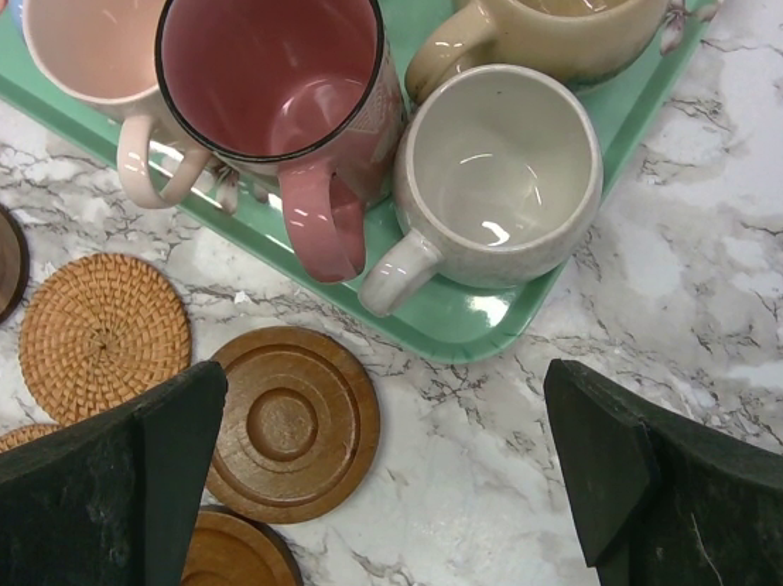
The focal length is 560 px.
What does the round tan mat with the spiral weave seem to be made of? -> It seems to be made of woven rattan or a similar natural fibre.
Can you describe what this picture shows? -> Several mugs sit in a green tray on a marble-patterned surface, with round wooden and woven coasters beside it and two dark gripper fingers at the bottom.
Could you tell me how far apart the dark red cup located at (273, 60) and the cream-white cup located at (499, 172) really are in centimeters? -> 12.9 cm.
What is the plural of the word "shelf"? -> Shelves
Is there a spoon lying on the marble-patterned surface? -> No, there is no spoon in view.
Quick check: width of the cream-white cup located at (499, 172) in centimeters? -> 8.2 cm.
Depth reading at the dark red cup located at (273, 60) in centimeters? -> 26.6 cm.
